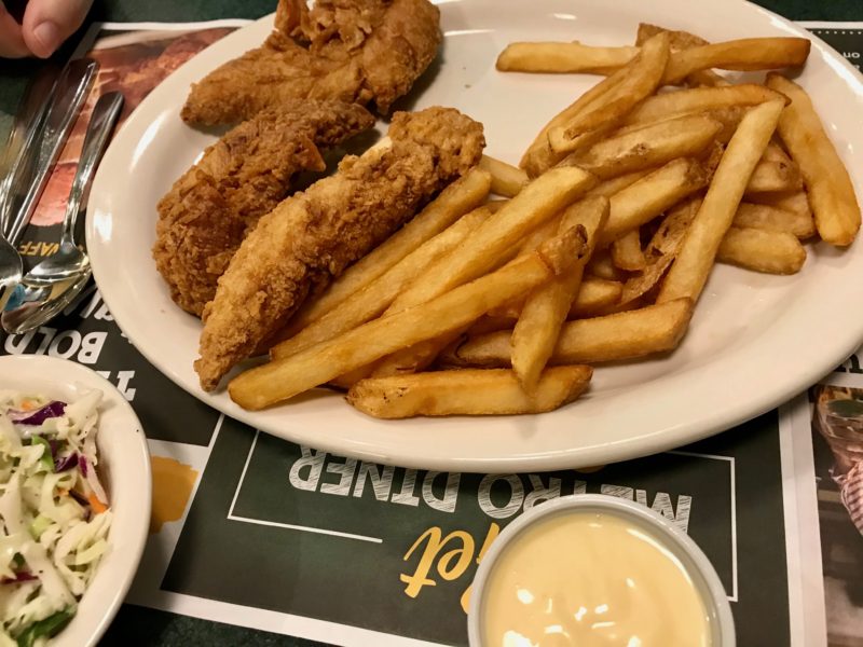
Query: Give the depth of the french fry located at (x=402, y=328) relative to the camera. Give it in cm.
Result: roughly 36cm
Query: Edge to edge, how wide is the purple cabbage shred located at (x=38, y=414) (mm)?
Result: roughly 5mm
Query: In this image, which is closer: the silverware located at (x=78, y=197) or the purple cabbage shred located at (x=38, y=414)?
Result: the purple cabbage shred
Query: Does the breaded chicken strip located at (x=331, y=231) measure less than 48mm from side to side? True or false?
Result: true
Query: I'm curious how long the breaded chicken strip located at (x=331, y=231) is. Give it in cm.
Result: roughly 13cm
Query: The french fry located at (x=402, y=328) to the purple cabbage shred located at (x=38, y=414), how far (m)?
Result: roughly 0.13m
